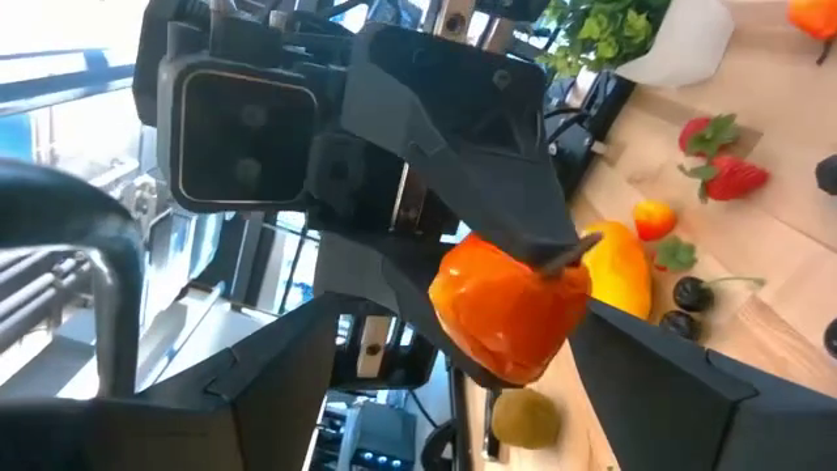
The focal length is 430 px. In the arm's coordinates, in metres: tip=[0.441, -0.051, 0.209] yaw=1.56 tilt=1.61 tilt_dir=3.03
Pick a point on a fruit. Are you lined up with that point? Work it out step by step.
Fruit: at (512, 306)
Where the gripper would land if lowered straight down: (460, 313)
Gap right in the picture ~ 0.018 m
Gap up in the picture ~ -0.036 m
Picture right, in the arm's axes = (cos(yaw), sin(yaw)) = (cos(1.56), sin(1.56)) = (0.011, 1.000)
Picture up, in the arm's axes = (-sin(yaw), cos(yaw)) = (-1.000, 0.011)
Move = gap right * picture right + gap up * picture up = 0.018 * (0.011, 1.000) + (-0.036) * (-1.000, 0.011) = (0.036, 0.018) m
Goal = tip + move = (0.441, -0.051) + (0.036, 0.018) = (0.477, -0.033) m
Length of the move = sqrt(0.036**2 + 0.018**2) = 0.040 m
Lined up (within 0.02 m)? 0.040 >= 0.02, so no
